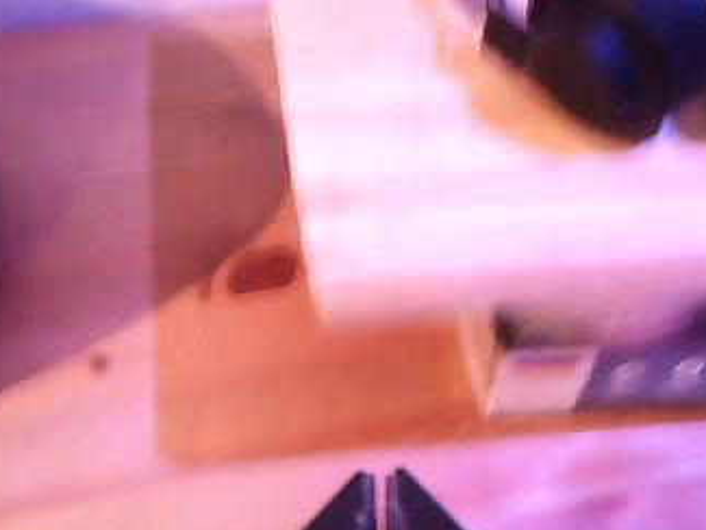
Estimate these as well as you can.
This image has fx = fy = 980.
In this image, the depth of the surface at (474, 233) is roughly 13.0 inches.
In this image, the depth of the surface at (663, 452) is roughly 17.4 inches.
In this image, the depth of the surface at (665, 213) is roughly 13.6 inches.
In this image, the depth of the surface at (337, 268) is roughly 12.5 inches.
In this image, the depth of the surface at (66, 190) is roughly 20.8 inches.
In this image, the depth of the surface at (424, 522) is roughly 4.4 inches.
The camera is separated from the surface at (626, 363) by 16.3 inches.
